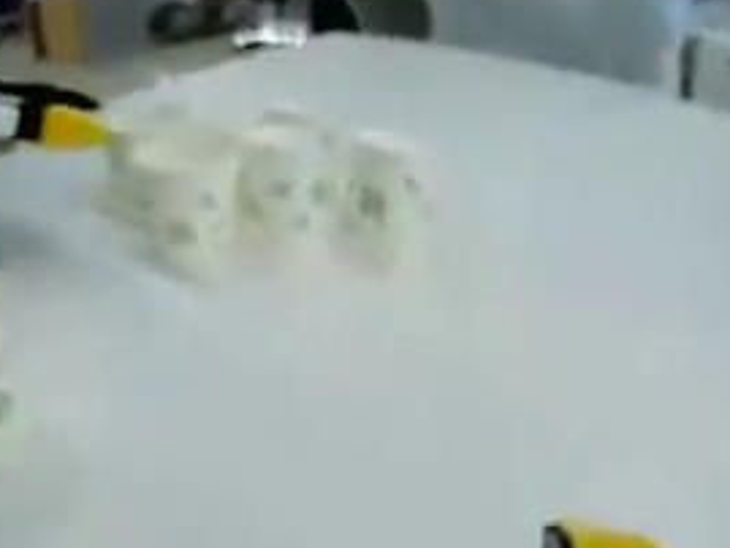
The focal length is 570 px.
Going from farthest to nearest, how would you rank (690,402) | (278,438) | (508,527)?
(690,402)
(278,438)
(508,527)

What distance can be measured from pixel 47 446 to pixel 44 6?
5.356 metres

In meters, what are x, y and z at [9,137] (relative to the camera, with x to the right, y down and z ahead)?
(-0.219, -0.090, 0.306)

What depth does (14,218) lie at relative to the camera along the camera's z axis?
439 mm

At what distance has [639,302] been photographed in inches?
14.72

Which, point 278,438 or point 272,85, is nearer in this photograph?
point 278,438

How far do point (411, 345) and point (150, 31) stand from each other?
5.323 meters

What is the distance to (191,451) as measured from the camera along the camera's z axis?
0.810 feet

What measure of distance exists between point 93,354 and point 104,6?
5252 mm

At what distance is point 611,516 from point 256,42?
524.8 cm

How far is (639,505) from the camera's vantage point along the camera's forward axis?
0.764 feet

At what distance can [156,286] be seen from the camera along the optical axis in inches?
14.16

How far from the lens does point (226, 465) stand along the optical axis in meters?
0.243

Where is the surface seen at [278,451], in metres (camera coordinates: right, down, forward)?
(-0.037, 0.081, 0.253)

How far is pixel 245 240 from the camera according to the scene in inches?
15.21

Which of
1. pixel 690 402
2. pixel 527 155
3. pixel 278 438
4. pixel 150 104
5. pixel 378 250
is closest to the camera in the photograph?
pixel 278 438

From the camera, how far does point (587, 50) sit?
1009 mm

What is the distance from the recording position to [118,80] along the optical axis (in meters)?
4.037

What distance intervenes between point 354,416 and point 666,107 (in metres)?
0.874

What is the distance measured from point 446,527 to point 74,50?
5.419m

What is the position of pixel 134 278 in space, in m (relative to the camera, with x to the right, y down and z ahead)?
(-0.154, 0.003, 0.365)

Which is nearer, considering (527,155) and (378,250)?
(378,250)

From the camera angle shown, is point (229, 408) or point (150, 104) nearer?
point (229, 408)
